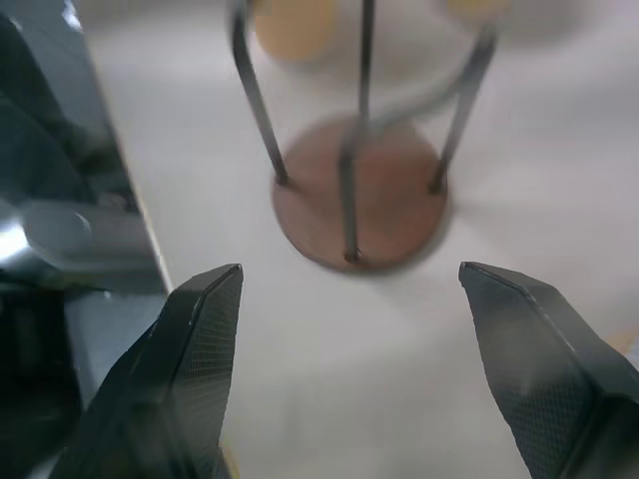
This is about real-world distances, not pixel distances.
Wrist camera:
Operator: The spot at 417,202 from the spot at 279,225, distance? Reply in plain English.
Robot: approx 8.4 cm
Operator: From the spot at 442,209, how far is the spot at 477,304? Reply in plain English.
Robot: It's about 14.5 cm.
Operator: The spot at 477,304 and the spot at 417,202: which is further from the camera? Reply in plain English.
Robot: The spot at 417,202 lies farther out.
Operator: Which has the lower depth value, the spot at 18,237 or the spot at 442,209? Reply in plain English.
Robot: It's the spot at 442,209.
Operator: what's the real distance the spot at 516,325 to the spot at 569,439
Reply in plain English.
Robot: Around 2.1 cm.
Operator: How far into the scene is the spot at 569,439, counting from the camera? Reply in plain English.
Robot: It's roughly 6.2 cm from the lens.
